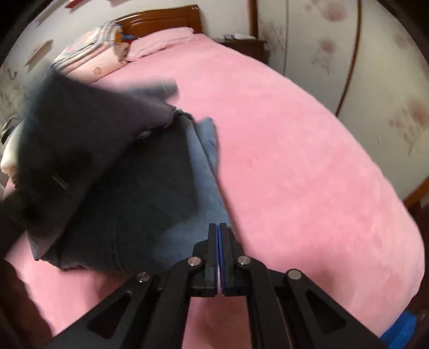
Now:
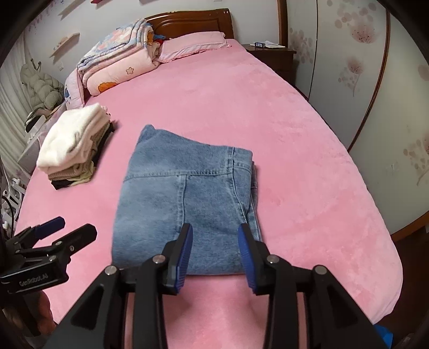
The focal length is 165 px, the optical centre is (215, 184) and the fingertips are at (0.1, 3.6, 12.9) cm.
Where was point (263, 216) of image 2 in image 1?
[231, 183]
